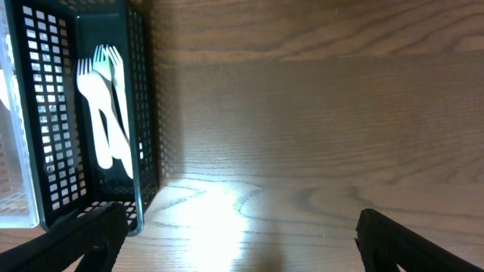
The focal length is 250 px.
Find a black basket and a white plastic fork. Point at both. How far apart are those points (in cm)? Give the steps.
Black basket: pixel (59, 27), depth ≈ 31.1 cm
White plastic fork: pixel (85, 63), depth ≈ 33.5 cm
Difference in the image plane ≈ 4.3 cm
Depth difference = 33.5 − 31.1 = 2.4 cm
Straight-line distance = √(difference in the image plane² + depth difference²) = √(4.3² + 2.4²) = 4.9 cm
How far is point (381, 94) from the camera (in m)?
0.328
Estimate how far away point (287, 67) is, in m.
0.330
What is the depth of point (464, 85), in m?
0.319
